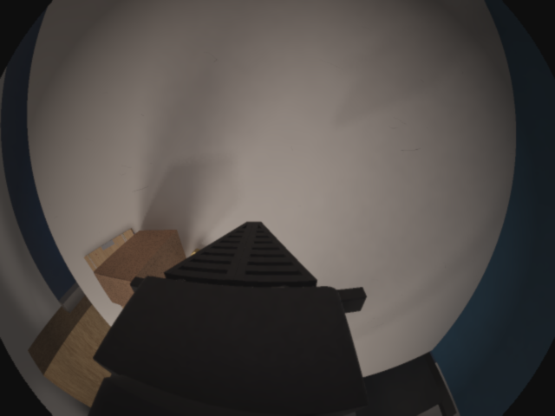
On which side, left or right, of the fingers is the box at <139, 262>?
Left
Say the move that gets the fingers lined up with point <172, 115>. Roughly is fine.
0.09 m to the left; 0.08 m up
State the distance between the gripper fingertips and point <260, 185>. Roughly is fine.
0.07 m
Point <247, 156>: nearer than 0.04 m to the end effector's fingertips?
No
